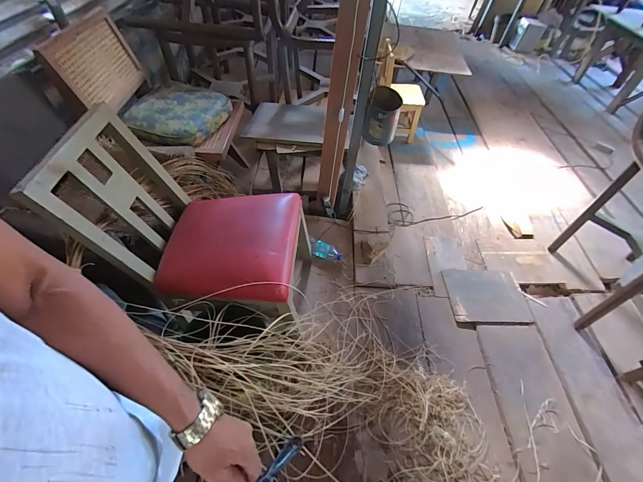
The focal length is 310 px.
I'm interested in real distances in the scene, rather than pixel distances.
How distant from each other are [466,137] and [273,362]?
2.27 meters

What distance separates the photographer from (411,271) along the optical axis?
1.57 m

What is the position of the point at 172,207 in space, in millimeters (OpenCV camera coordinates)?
(-589, -136, 1267)

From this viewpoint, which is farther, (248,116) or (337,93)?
(248,116)

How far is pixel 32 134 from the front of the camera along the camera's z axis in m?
1.07

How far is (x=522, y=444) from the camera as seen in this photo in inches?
44.25

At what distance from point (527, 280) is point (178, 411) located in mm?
1705

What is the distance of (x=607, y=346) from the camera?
4.654ft

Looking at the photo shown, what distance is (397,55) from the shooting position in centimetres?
220.1

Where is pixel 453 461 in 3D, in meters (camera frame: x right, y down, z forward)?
(0.468, 0.776, 1.080)

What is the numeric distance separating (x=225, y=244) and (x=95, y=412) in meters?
0.80

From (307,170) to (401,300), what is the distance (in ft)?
3.24

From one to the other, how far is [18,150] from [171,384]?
3.683 ft

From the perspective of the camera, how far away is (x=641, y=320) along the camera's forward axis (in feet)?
4.84

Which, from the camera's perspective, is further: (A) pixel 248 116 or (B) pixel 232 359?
(A) pixel 248 116

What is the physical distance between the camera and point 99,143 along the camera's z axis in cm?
98.9

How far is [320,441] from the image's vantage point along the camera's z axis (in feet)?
3.59

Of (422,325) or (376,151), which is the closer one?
(422,325)

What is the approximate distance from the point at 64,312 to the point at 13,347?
9.1 centimetres

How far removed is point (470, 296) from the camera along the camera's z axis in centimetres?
147.6

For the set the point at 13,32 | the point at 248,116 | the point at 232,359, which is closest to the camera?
the point at 232,359

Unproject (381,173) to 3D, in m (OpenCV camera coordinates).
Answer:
(0.398, -0.441, 2.020)

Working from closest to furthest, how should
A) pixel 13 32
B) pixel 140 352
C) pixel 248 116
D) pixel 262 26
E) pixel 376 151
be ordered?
pixel 140 352
pixel 13 32
pixel 262 26
pixel 248 116
pixel 376 151
